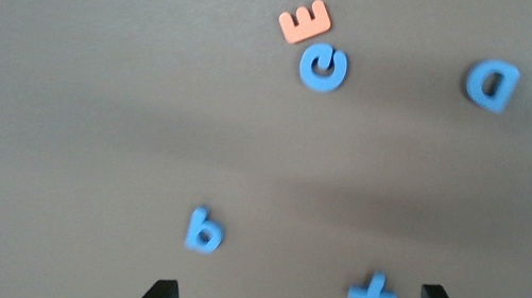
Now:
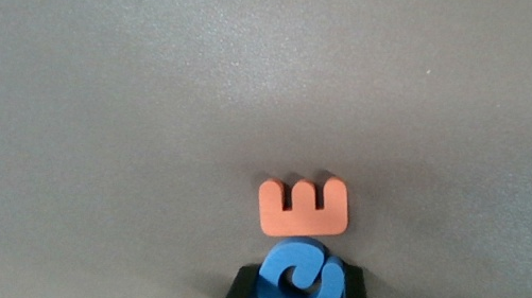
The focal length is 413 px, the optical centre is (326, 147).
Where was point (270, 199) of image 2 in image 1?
[286, 23]
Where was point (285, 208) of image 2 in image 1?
[295, 25]
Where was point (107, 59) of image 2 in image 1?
out of view
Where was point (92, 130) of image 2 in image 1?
[183, 20]
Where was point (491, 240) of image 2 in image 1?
[410, 8]
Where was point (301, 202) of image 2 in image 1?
[303, 19]
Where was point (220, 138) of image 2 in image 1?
[250, 1]
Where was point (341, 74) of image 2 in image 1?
out of view
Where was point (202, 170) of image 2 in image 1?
[246, 22]
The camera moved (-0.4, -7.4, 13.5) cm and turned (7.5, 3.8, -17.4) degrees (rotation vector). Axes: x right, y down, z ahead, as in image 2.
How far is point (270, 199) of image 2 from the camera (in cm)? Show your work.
Same point in image 1: (286, 23)
Lens distortion: small
Corrected for the turn = (286, 23) rotated by (-7.5, -3.8, 17.4) degrees = (290, 69)
Shift in y = 69 − 199 = -130 px
Pixels from centre = 69 − 147 = -78 px
Depth = (focal length × move down − pixels from centre × move ahead) / shift = (413 × (-7.4) − (-78) × 13.5) / (-130) = (-3056.2 − (-1053)) / (-130) = -2003.2 / (-130) = 15.4 cm
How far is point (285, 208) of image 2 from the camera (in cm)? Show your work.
Same point in image 1: (295, 25)
Lens distortion: small
Corrected for the turn = (295, 25) rotated by (-7.5, -3.8, 17.4) degrees = (298, 73)
Shift in y = 73 − 208 = -135 px
Pixels from centre = 73 − 147 = -74 px
Depth = (focal length × move down − pixels from centre × move ahead) / shift = (413 × (-7.4) − (-74) × 13.5) / (-135) = (-3056.2 − (-999)) / (-135) = -2057.2 / (-135) = 15.2 cm
